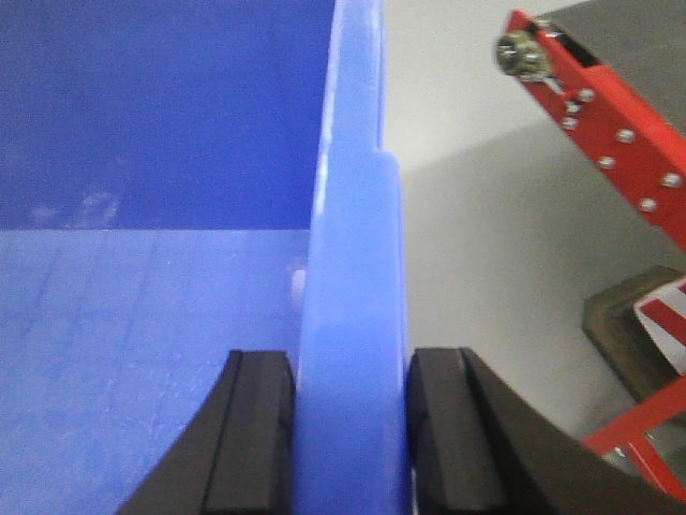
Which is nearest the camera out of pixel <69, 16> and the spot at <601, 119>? pixel <69, 16>
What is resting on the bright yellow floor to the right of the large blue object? The floor to the right of the blue object is grey, not bright yellow.
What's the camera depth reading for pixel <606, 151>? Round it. 66 centimeters
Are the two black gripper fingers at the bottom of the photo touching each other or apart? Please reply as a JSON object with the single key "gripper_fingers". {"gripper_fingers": "apart"}
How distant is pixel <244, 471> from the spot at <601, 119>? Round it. 69 centimeters
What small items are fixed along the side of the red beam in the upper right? Metallic bolts or fasteners
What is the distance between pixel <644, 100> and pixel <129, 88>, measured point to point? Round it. 60 centimeters
